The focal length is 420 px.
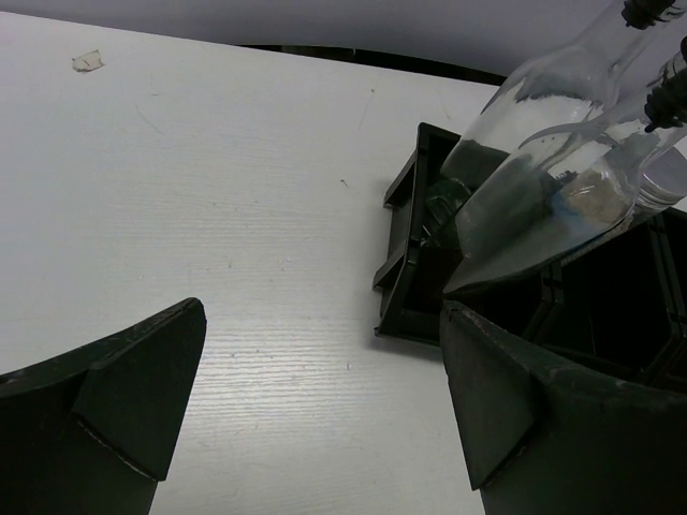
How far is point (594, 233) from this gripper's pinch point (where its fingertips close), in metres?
0.169

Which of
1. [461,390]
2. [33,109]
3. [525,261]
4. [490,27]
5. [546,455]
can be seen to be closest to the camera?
[546,455]

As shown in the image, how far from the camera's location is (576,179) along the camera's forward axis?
0.212 m

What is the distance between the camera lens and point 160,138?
14.97 inches

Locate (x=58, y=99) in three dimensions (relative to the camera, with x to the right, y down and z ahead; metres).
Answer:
(-0.246, -0.144, 0.370)

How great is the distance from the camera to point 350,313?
0.357 meters

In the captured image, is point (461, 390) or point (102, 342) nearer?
point (102, 342)

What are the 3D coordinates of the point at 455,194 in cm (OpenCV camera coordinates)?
(9.9, -5.5, 34.6)

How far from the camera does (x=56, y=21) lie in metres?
0.404

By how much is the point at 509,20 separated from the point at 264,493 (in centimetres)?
56.6

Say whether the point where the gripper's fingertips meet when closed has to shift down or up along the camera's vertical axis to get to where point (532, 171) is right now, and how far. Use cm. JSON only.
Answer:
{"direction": "up", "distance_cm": 6.6}

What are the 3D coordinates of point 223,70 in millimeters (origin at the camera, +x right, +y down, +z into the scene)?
(-115, -198, 433)

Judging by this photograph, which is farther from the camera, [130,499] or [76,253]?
[76,253]

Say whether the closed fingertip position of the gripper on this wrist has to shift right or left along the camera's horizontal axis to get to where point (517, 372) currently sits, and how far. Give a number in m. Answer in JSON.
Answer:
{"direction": "right", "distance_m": 0.042}

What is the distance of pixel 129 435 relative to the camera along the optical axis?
0.096m

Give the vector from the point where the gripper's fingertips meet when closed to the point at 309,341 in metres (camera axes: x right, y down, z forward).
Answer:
(-0.015, 0.047, 0.188)

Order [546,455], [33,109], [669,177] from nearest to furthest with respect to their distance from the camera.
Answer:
1. [546,455]
2. [669,177]
3. [33,109]

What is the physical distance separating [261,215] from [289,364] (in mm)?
133

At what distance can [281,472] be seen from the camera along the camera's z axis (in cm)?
29.3

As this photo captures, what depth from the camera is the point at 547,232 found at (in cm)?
24.0

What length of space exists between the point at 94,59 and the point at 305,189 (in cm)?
23.7

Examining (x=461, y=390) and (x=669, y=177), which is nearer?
(x=461, y=390)

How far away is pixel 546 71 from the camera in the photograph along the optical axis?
0.238m

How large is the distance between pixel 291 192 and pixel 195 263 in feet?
0.363

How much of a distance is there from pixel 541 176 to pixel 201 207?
265mm

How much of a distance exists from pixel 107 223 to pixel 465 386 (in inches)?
12.38

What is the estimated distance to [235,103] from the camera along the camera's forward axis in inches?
16.53
